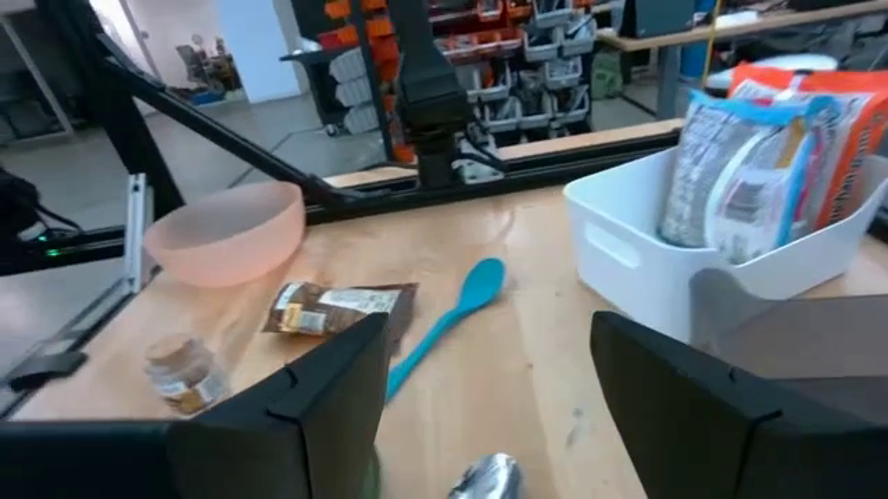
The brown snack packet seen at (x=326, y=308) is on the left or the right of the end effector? left
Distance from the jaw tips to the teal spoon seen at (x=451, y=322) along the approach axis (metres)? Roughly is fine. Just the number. 0.23
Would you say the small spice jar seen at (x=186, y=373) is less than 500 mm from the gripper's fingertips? Yes.
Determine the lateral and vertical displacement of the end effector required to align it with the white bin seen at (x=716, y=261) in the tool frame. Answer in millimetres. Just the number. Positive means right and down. [145, 39]
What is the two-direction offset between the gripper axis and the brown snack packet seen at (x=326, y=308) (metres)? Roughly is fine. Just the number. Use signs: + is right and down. [-0.11, 0.12]
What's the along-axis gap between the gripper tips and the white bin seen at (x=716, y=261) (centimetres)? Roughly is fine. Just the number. 14
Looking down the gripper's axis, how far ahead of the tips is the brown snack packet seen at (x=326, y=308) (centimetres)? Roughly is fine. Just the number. 24
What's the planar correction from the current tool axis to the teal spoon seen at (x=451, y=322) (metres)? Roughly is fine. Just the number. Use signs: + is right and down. [-0.01, 0.13]
